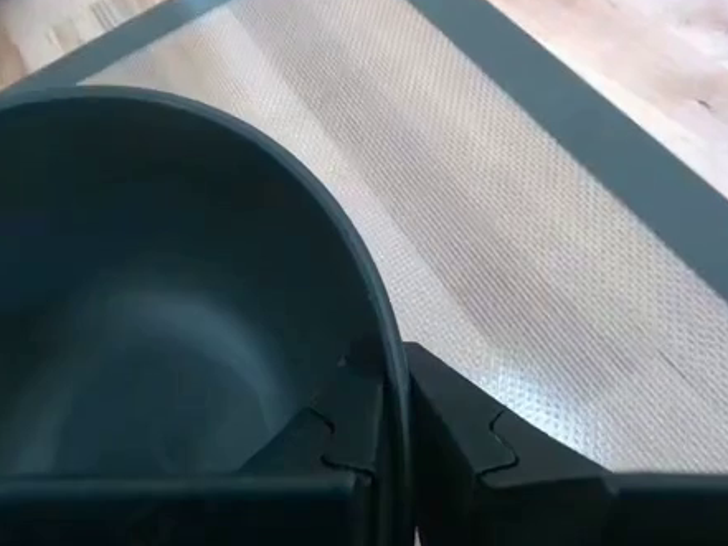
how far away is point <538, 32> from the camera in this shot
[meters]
Approximately 0.213 meters.

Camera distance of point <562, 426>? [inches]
Approximately 5.9 inches.

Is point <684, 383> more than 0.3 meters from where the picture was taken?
No.

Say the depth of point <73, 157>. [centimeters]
Approximately 12.4 centimeters.

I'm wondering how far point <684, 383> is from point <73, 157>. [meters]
Approximately 0.168 meters.

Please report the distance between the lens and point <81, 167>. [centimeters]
Approximately 12.6 centimeters.

